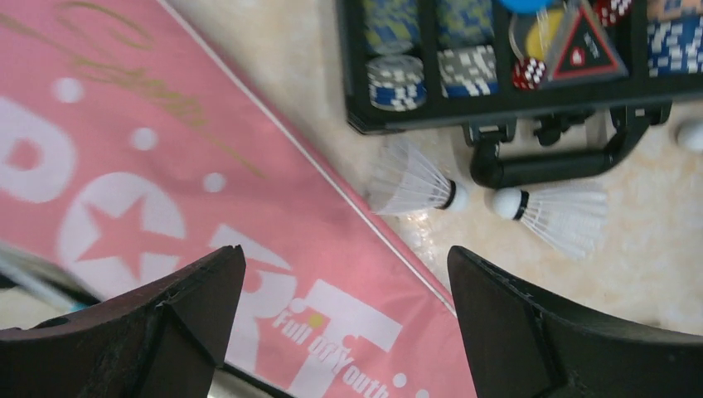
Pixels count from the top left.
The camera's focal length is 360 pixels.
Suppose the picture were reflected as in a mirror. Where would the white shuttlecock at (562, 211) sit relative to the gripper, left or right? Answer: left
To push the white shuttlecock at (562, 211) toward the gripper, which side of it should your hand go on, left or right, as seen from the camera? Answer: right
